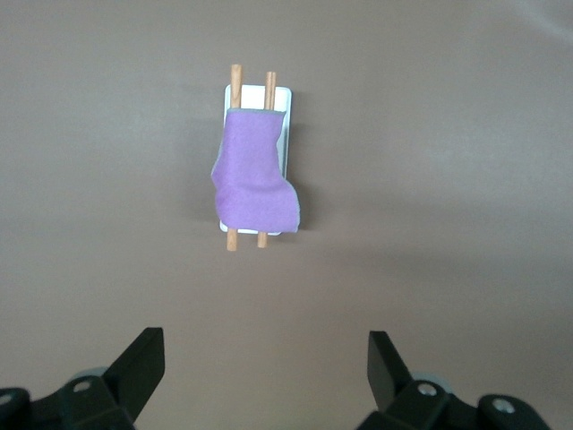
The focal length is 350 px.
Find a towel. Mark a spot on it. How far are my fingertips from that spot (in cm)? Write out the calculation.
Where the fingertips would meet: pixel (267, 350), depth ~ 16.4 cm
Towel: pixel (255, 199), depth ~ 46.2 cm
Ahead = object depth - fingertip depth = 46.2 - 16.4 = 29.8 cm
Right of the fingertips ~ -3.4 cm
Down from the fingertips ~ -8.8 cm
Straight-line distance = sqrt(ahead**2 + right**2 + down**2) = sqrt(29.8**2 + (-3.4)**2 + (-8.8)**2) = 31.3 cm
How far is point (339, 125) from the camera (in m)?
0.570
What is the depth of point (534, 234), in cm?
59.1
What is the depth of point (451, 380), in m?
0.635
